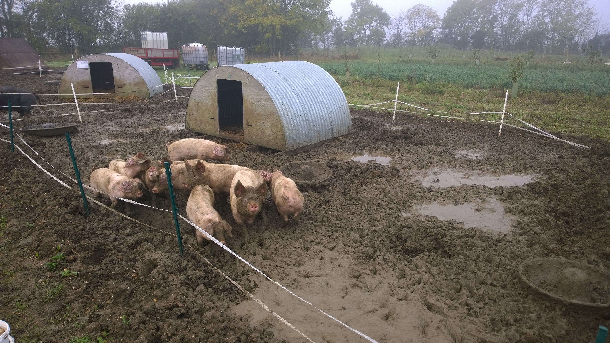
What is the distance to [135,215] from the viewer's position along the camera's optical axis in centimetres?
598

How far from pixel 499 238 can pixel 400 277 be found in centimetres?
179

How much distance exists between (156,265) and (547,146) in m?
10.0

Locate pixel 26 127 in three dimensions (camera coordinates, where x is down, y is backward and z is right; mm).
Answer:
(-1311, -11117, -8235)

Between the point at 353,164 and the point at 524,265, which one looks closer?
the point at 524,265

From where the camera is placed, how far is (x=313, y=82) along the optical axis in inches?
425

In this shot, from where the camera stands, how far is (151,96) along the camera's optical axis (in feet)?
58.4

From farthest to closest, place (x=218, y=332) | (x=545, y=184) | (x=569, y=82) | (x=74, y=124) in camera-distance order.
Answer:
(x=569, y=82)
(x=74, y=124)
(x=545, y=184)
(x=218, y=332)

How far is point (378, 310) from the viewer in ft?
12.9

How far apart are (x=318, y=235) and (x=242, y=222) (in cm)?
111

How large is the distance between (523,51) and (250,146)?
50812mm

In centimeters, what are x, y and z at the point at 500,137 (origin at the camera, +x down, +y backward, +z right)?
(-101, -1107, 576)

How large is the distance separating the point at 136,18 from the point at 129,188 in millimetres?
48680

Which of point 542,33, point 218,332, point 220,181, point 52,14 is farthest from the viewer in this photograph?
point 542,33

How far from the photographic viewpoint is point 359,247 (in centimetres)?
508

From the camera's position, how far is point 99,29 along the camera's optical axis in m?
43.4

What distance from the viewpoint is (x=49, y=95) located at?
687 inches

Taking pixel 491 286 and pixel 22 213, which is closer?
pixel 491 286

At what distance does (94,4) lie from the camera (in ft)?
138

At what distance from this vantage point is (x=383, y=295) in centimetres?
417

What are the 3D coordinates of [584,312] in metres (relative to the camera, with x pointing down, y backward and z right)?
(1.40, -3.71, 2.76)

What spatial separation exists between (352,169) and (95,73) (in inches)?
702

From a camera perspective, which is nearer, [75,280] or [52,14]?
[75,280]
